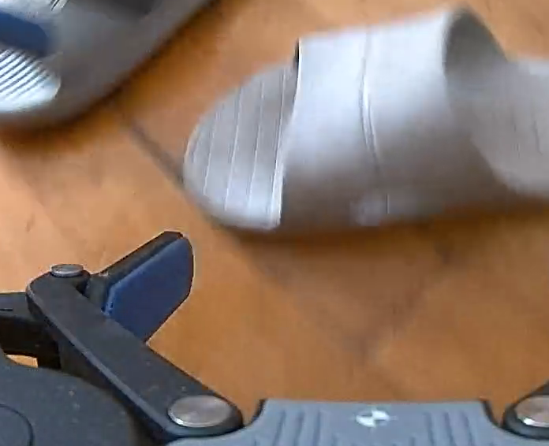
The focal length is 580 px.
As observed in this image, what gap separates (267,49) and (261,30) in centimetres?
1.7

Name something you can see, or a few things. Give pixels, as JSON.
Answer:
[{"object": "light grey slide", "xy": [367, 118]}]

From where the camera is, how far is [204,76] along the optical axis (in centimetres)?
37.2

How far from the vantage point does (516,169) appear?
0.265 meters

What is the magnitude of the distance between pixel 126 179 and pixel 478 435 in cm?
32.0

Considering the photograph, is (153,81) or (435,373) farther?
(153,81)

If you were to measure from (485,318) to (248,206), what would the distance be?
0.432 feet

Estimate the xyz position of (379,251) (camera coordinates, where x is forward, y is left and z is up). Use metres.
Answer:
(0.307, -0.054, -0.016)

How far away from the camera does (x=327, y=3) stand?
37.5 cm

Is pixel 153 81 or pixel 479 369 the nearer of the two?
pixel 479 369

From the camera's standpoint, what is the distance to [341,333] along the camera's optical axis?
0.294 metres

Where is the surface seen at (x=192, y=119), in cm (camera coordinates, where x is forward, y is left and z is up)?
(36.0, 5.1, 6.3)

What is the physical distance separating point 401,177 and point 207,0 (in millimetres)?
214

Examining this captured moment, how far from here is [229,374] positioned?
295mm

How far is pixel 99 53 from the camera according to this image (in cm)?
35.8

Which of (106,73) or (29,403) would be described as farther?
(106,73)

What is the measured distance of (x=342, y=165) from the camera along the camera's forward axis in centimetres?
27.1

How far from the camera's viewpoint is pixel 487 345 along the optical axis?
276 mm
